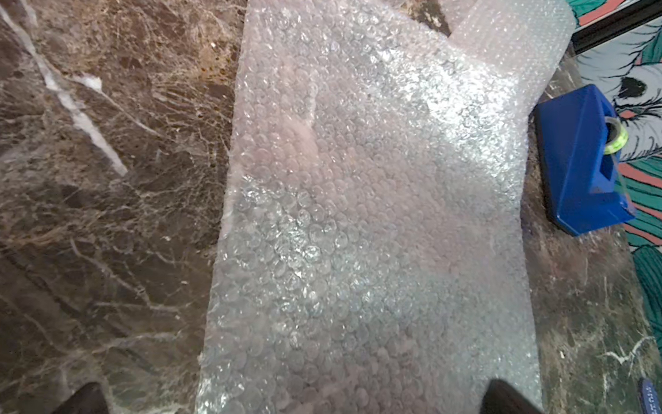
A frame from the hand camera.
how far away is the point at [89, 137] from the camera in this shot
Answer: 15.8 cm
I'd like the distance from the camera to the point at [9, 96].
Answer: 14.1 cm
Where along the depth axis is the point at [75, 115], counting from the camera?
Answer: 15.6 cm
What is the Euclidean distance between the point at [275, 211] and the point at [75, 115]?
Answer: 10.7 cm
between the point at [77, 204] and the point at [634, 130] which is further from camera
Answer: The point at [634, 130]
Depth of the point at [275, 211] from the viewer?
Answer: 21.7 cm
